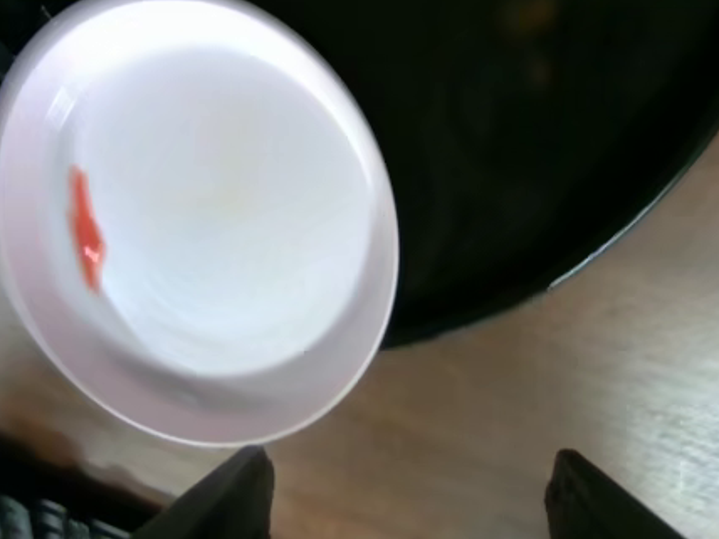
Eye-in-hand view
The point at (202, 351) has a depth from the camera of 278 millimetres.
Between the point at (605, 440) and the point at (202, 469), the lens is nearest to the point at (605, 440).
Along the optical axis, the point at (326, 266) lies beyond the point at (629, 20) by 68 millimetres.
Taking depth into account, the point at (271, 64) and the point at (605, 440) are 216 millimetres apart.
